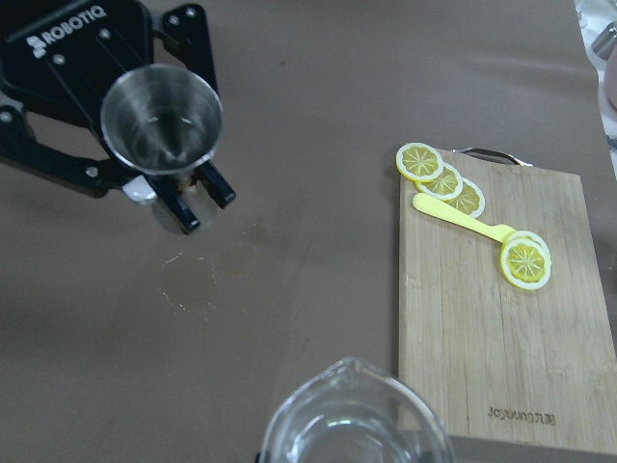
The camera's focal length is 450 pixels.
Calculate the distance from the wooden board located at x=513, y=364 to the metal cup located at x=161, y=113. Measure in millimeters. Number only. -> 414
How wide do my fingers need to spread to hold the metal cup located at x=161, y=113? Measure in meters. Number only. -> 0.049
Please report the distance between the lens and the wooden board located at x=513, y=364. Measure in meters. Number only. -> 0.453
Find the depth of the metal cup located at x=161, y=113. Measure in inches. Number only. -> 8.5
